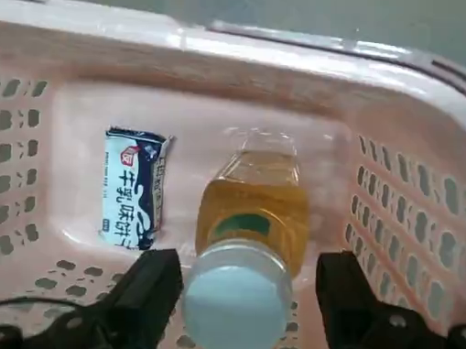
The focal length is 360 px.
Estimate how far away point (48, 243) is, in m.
0.278
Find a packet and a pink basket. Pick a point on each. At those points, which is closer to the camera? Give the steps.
Packet: at (134, 187), depth: about 25.8 cm
Pink basket: at (344, 54), depth: about 10.3 cm
Depths: 10.3 < 25.8
Answer: pink basket
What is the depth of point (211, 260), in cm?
12.4
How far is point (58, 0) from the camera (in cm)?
10.6
